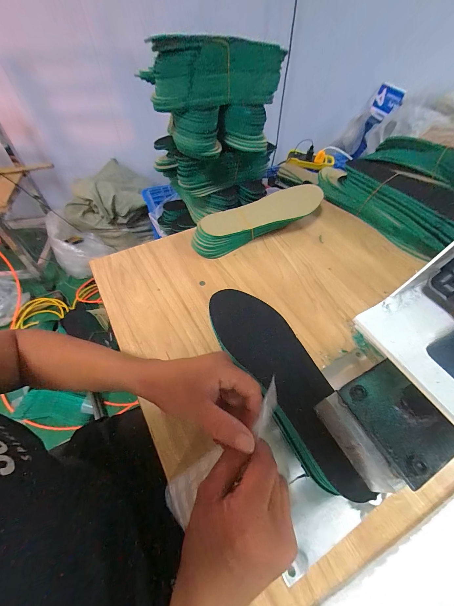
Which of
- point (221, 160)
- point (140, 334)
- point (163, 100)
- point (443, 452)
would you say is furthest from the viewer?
point (221, 160)

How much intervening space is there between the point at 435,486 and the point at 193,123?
2.371 feet

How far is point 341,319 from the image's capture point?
0.40 m

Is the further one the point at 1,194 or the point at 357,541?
the point at 1,194

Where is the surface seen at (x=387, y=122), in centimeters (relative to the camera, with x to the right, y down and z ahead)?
(85.9, -96.3, 131.8)

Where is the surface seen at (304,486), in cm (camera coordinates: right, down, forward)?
(8.7, 20.6, 27.7)

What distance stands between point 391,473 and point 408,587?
13.8 cm

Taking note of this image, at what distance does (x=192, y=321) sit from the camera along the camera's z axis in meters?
0.39

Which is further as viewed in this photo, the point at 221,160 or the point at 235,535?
the point at 221,160

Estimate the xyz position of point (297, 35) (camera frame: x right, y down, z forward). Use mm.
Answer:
(324, -1234, 1138)

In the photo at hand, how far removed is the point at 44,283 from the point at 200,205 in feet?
3.62

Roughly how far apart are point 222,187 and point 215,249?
0.31 meters

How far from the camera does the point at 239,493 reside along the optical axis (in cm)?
18.3

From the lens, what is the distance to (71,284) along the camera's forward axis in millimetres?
1402

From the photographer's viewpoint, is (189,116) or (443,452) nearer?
(443,452)

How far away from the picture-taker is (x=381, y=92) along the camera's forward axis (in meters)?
1.42

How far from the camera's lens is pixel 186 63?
1.550 feet

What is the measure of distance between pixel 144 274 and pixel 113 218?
2.962 ft

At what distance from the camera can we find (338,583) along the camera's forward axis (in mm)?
232

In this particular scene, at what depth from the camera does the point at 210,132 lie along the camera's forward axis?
54.1 centimetres

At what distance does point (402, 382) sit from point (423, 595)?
202 mm

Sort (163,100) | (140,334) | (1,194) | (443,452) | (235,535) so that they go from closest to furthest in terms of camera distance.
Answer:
(235,535)
(443,452)
(140,334)
(163,100)
(1,194)

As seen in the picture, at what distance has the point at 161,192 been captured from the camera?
0.98m
